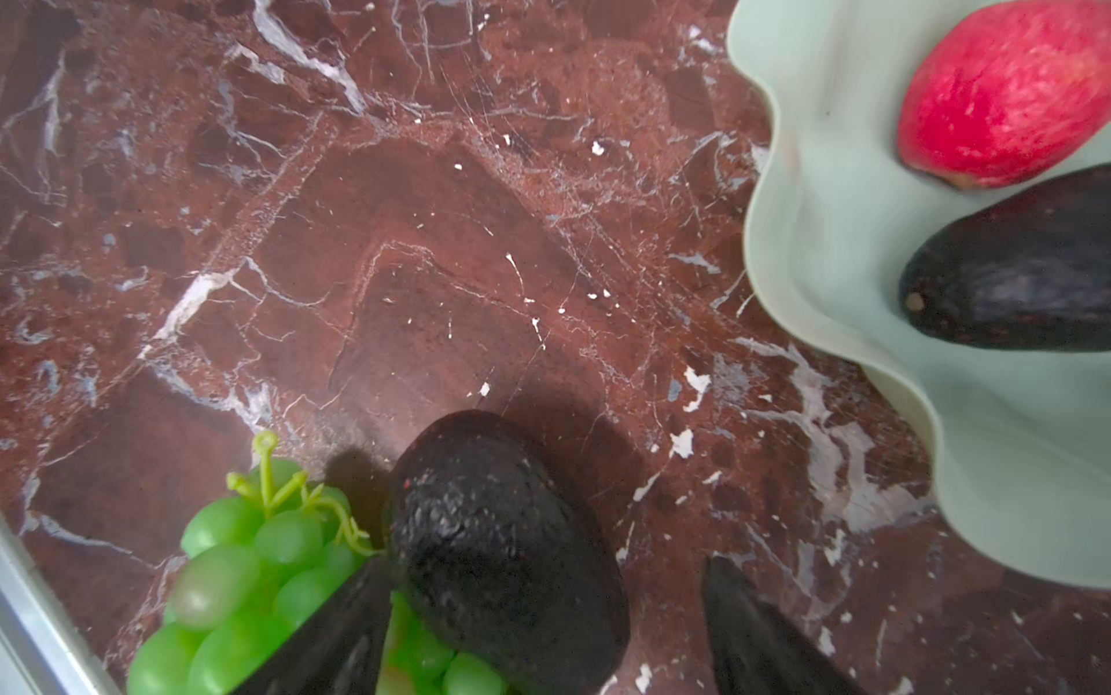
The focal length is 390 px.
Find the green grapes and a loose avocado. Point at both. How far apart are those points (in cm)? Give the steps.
Green grapes: pixel (240, 577), depth ≈ 10.2 cm
Loose avocado: pixel (505, 542), depth ≈ 10.4 cm
Gap in the image plane ≈ 6.9 cm
Depth gap = 10.4 - 10.2 = 0.2 cm
Total distance = √(gap in the image plane² + depth gap²) = √(6.9² + 0.2²) = 6.9 cm
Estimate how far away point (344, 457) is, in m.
0.163
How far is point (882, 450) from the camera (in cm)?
15.3
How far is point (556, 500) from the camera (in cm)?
11.1
